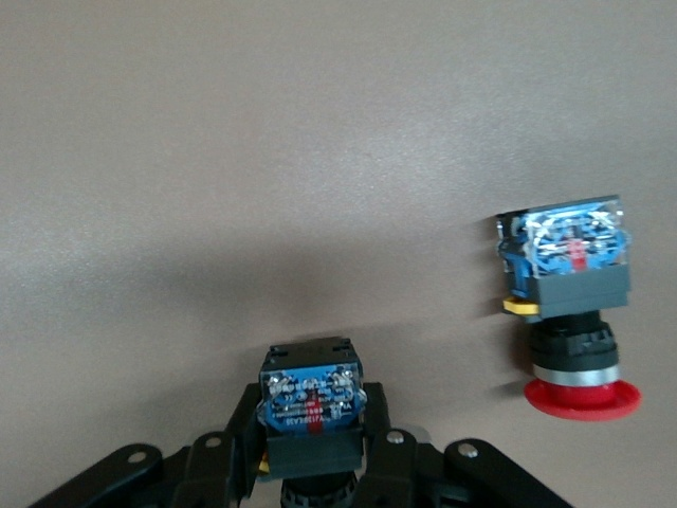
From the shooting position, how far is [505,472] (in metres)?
0.099

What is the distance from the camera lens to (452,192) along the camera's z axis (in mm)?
165

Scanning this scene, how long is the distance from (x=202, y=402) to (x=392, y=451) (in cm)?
9.8

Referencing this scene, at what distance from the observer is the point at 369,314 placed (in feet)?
0.557

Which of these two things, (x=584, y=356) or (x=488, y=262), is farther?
(x=488, y=262)

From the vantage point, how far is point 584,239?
13.9 centimetres

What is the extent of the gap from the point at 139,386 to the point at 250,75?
137 mm

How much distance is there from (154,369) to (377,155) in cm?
12.9

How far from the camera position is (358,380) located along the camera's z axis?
137mm

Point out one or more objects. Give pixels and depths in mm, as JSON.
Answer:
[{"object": "red-capped button", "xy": [571, 319], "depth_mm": 144}]

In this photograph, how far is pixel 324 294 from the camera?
0.169 metres

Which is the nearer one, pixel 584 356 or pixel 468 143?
pixel 584 356

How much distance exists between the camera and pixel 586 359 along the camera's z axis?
14.2cm

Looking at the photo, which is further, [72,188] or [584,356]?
[72,188]

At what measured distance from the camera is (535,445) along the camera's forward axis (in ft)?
0.575

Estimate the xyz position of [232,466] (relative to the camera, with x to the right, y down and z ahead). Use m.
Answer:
(-0.028, 0.054, 0.104)

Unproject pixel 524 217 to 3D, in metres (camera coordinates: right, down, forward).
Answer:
(0.064, -0.013, 0.143)

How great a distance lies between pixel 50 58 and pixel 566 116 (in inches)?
8.13
